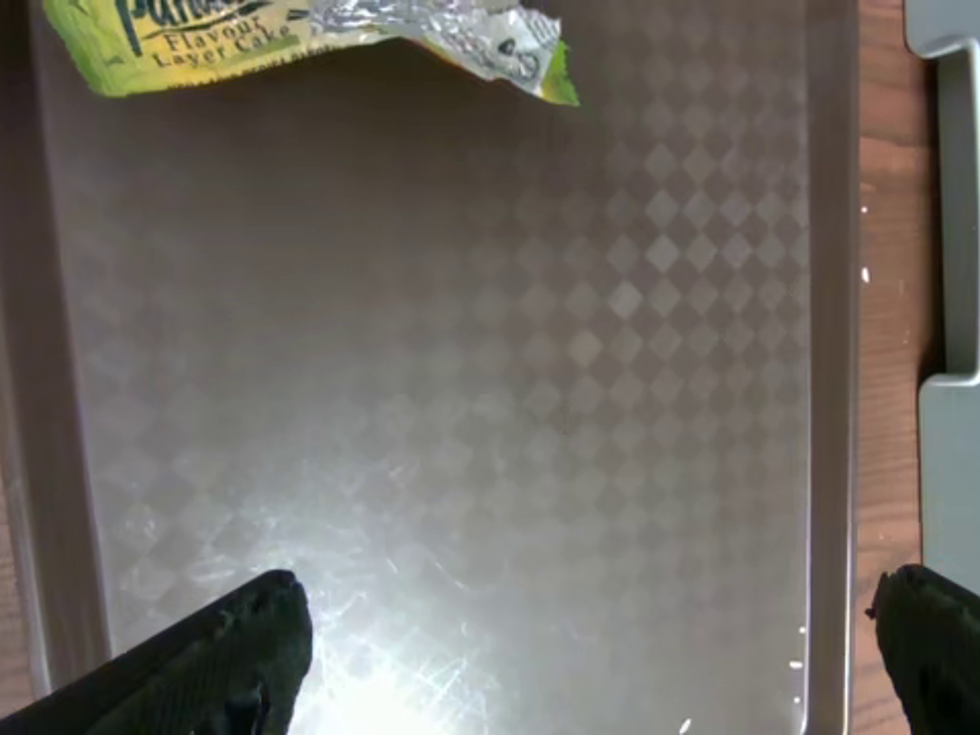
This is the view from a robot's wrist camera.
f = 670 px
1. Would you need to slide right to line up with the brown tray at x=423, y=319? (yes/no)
no
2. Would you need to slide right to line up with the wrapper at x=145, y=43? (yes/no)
no
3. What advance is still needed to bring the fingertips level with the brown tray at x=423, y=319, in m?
0.144 meters along the approach axis.
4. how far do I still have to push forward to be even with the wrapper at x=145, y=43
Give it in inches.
Roughly 5.3 inches.
